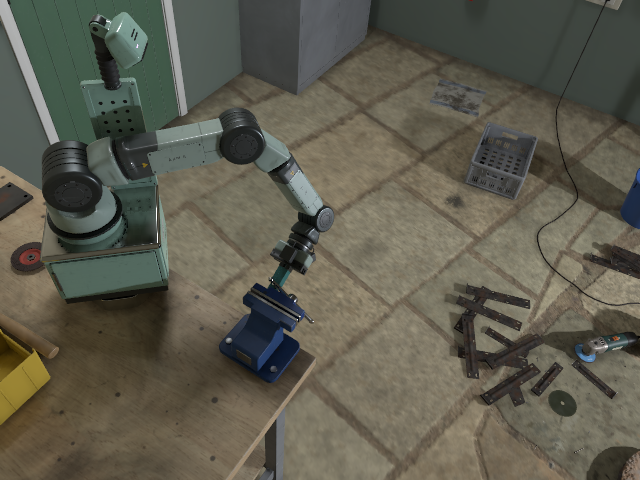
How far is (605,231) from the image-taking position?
2.972 meters

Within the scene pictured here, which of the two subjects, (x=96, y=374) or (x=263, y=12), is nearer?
(x=96, y=374)

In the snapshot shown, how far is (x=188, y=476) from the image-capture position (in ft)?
3.836

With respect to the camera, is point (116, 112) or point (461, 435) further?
point (461, 435)

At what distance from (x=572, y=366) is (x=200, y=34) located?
2.613 meters

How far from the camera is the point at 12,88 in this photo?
2.347 metres

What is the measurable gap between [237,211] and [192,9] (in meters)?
1.162

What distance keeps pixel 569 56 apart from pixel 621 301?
5.720ft

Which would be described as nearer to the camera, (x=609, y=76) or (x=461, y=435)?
(x=461, y=435)

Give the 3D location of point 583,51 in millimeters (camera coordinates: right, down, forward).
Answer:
(1631, -1167, 3444)

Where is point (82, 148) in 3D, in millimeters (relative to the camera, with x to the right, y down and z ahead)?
(-504, -194, 1181)

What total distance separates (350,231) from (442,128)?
107.8 centimetres

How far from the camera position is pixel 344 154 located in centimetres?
324.8

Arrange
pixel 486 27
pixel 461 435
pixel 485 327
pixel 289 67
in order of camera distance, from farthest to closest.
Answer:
pixel 486 27 → pixel 289 67 → pixel 485 327 → pixel 461 435

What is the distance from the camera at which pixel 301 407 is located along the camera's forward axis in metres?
2.226

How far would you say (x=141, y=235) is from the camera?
127.7 centimetres

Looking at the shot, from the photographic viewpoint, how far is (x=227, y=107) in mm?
3469

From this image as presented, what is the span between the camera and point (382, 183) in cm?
311.0

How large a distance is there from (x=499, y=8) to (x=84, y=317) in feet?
10.896

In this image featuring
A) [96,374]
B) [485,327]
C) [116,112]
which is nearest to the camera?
[116,112]

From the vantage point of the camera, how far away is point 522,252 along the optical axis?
283.7cm

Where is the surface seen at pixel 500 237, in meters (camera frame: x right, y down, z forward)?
(0.939, -0.013, 2.896)

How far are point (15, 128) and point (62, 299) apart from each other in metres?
1.378
